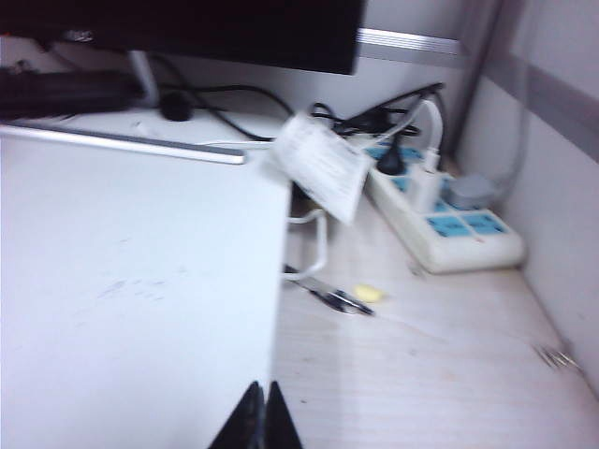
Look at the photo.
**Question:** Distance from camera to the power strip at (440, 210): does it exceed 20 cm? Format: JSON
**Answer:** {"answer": true}

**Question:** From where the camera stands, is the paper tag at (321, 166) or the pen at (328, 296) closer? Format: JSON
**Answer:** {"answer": "pen"}

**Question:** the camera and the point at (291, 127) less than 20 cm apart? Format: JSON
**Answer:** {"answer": false}

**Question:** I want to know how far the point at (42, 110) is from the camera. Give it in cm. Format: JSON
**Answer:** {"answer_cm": 46.1}

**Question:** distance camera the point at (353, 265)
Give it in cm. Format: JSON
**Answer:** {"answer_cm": 40.4}

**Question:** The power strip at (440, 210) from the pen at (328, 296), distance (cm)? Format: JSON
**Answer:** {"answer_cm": 15.8}

